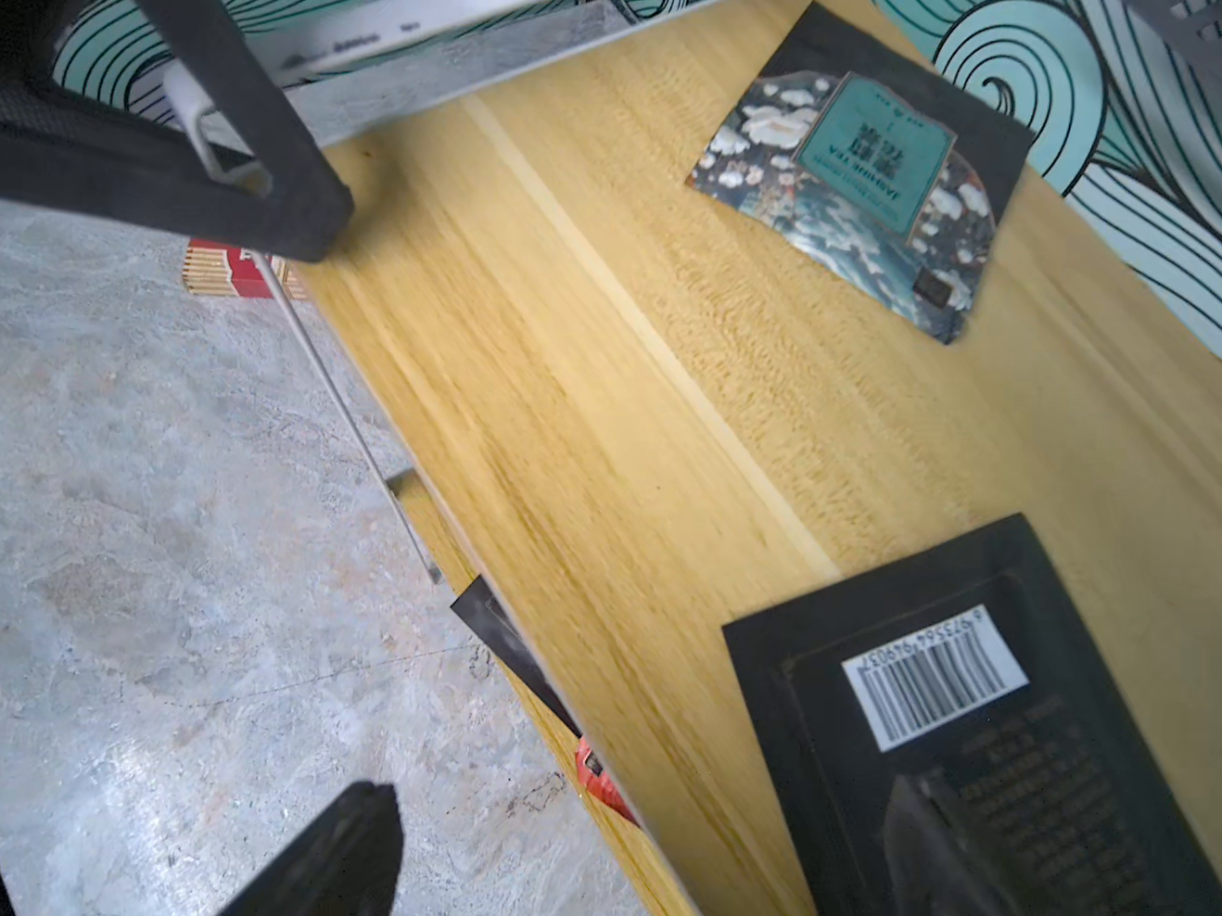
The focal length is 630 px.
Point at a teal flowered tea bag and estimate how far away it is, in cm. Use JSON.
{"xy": [859, 187], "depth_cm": 16.7}
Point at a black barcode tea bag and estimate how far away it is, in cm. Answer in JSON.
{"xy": [980, 725], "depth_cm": 12.2}
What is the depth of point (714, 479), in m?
0.132
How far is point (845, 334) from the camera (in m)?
0.153
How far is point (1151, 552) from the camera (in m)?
0.145
